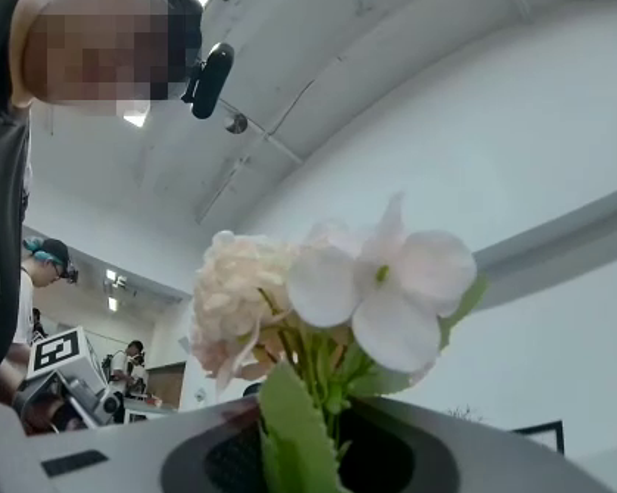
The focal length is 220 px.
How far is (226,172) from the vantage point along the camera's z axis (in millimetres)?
2552

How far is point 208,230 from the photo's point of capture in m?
3.066

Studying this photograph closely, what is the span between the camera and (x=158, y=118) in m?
1.968

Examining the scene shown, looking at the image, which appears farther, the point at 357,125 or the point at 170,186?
the point at 170,186

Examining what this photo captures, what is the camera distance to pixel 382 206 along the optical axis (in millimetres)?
1106

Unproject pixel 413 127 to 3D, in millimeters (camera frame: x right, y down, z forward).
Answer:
(615, -743, 1226)

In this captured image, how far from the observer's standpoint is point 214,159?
241.7 centimetres

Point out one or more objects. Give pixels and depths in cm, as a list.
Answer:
- pink bouquet (332, 283): 8.1 cm

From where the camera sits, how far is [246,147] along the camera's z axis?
7.310ft

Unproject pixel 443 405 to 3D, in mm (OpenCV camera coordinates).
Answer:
(478, 544, 574)

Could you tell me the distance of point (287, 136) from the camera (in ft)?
6.620

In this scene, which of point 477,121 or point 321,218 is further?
point 321,218

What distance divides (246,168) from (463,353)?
2382 mm

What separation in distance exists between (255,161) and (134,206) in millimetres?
1705

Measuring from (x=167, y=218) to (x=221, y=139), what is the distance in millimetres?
1295

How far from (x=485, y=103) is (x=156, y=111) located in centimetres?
267.2

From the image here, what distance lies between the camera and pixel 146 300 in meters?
4.294
